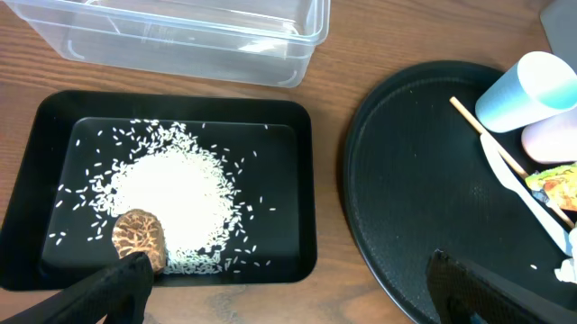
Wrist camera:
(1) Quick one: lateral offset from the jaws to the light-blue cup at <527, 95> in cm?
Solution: right by 25.6
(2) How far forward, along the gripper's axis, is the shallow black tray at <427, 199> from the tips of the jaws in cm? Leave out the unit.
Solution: 22.0
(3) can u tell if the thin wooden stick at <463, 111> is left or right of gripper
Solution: right
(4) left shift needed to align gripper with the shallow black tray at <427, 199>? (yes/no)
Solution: no
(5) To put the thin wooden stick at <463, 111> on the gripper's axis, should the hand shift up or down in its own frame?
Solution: down
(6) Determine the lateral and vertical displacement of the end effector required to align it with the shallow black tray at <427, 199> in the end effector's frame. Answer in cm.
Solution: right by 16.2, down by 11.9
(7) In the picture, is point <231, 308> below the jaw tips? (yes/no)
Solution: yes
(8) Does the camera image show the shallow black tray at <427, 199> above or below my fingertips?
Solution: above
